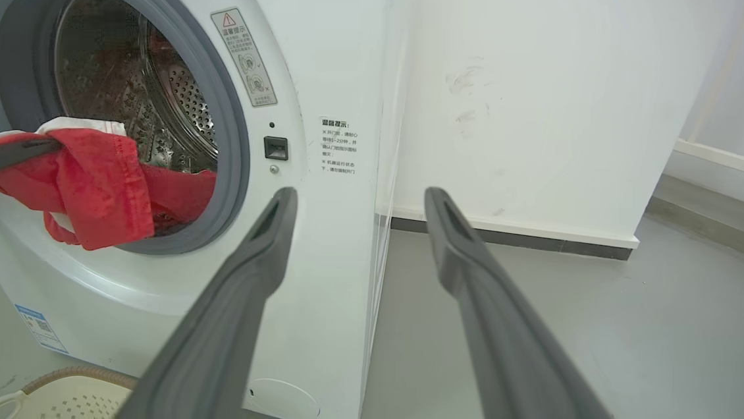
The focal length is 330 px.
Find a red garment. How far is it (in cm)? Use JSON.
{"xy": [86, 182], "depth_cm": 28.6}
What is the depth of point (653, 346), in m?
0.668
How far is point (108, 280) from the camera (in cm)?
45.5
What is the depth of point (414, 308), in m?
0.757
